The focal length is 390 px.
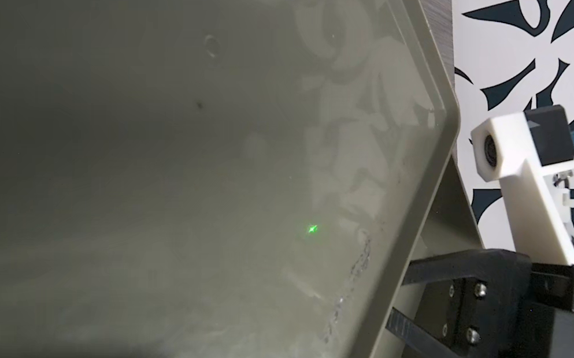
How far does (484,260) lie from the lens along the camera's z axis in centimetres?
16.4

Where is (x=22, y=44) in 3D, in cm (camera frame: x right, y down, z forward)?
(-4.5, -2.2, 8.3)

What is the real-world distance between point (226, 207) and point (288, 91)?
0.039 meters

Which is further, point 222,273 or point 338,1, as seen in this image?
point 338,1

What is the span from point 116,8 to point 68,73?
1.7 cm

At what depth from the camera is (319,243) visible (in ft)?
0.434

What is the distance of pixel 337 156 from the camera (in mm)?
137

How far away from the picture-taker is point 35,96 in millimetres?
84

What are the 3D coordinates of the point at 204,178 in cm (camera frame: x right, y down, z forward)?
(-1.9, 0.0, 10.6)

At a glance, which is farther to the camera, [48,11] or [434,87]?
[434,87]

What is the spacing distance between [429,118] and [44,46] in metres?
0.154

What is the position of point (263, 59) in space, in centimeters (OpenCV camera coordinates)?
(-0.5, -3.3, 11.9)

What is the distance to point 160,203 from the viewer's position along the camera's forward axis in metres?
0.098

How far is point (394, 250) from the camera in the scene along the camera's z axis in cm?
16.1

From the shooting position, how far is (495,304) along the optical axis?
16.0 cm

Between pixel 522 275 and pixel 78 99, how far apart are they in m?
0.172

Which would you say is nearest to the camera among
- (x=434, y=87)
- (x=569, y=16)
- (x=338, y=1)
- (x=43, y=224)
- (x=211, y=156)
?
(x=43, y=224)

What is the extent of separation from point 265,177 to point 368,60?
0.065 meters

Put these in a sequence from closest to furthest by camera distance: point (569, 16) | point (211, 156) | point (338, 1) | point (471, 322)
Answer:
point (211, 156) → point (338, 1) → point (471, 322) → point (569, 16)

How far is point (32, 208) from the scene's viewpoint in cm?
8.3

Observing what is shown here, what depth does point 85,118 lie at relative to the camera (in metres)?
0.089

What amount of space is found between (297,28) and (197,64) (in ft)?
0.123

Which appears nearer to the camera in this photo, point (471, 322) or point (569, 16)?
point (471, 322)
